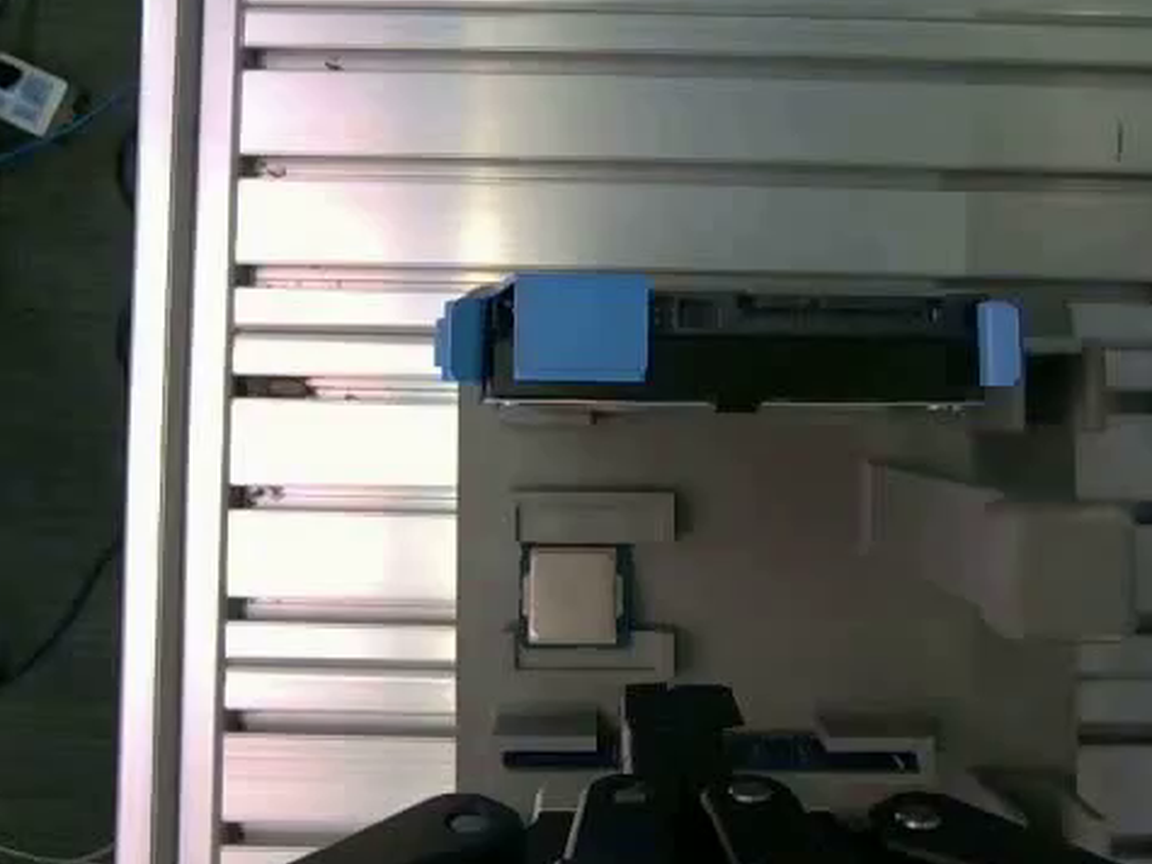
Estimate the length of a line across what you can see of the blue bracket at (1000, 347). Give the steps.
True size: about 1.6 cm
Edge pixels: (1000, 302), (1000, 387)
Apparent size = 387 - 302 = 85 px
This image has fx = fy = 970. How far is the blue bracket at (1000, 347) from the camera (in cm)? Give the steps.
Depth = focal length * true size / apparent size = 970 * 1.6 / 85 = 18.3 cm
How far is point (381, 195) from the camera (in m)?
0.350
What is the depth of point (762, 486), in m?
0.336
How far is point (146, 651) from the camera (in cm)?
34.2
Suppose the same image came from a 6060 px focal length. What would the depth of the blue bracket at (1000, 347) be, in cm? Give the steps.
Depth = focal length * true size / apparent size = 6060 * 1.6 / 85 = 114.1 cm
